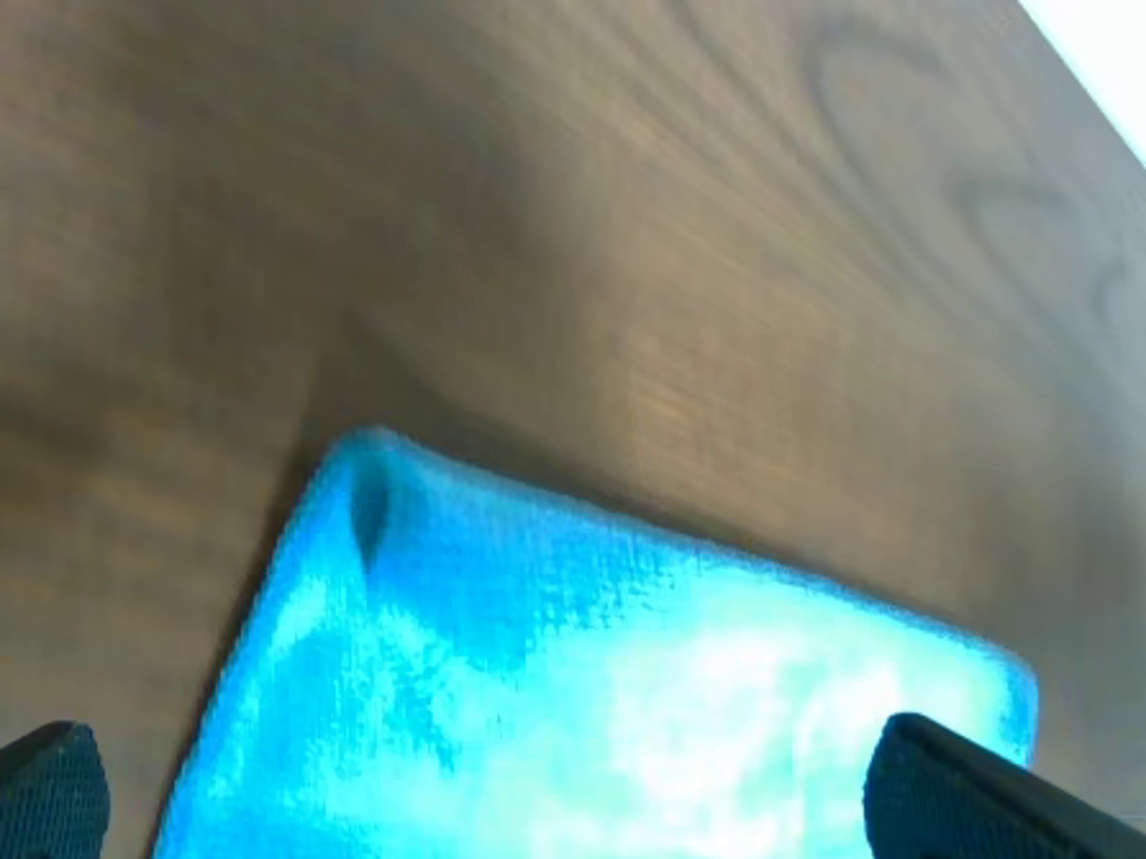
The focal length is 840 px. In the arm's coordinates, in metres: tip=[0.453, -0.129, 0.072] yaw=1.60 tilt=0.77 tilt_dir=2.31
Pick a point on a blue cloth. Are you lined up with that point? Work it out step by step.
Blue cloth: pixel (552, 706)
Going straight down, the gripper lands at: (223, 642)
Offset right in the picture ≈ 0.077 m
Offset up in the picture ≈ -0.022 m
Picture right, in the arm's axes = (cos(yaw), sin(yaw)) = (cos(1.60), sin(1.60)) = (-0.029, 1.000)
Picture up, in the arm's axes = (-sin(yaw), cos(yaw)) = (-1.000, -0.029)
Move = offset right · picture right + offset up · picture up = 0.077 · (-0.029, 1.000) + (-0.022) · (-1.000, -0.029) = (0.020, 0.078) m
New position = tip + move = (0.453, -0.129) + (0.020, 0.078) = (0.473, -0.051) m
Length of the move = √(0.020² + 0.078²) = 0.081 m
Lined up (within 0.02 m)? 0.081 ≥ 0.02, so no
